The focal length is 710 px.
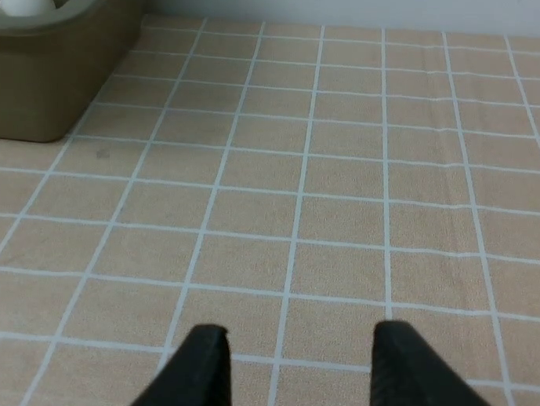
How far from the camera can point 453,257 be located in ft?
1.181

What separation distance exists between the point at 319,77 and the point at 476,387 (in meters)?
0.277

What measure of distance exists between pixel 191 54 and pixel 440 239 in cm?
25.9

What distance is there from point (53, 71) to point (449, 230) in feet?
0.762

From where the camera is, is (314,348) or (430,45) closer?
(314,348)

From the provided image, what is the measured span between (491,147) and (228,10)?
0.258 meters

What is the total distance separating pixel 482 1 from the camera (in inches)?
22.00

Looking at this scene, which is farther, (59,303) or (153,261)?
(153,261)

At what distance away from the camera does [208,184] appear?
407mm

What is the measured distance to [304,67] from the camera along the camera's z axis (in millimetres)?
524

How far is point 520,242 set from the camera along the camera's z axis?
0.370 meters

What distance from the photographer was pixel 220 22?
587 mm

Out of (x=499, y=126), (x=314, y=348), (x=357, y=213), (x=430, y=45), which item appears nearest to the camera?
(x=314, y=348)

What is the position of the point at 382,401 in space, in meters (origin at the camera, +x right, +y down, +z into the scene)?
(0.017, 0.029, 0.106)

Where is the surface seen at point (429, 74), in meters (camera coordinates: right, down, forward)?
(0.116, -0.093, 0.516)

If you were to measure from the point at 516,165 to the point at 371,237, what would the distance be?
11.6 centimetres

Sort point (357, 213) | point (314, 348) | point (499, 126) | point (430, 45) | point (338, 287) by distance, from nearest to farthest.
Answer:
point (314, 348) → point (338, 287) → point (357, 213) → point (499, 126) → point (430, 45)

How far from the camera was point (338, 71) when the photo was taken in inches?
20.46

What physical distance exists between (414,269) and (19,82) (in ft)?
0.777

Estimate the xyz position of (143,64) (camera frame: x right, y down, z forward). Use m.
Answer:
(-0.093, -0.102, 0.524)

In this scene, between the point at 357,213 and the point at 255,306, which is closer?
the point at 255,306

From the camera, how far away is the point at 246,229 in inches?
14.76

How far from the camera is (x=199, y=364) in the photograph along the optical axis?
99 millimetres
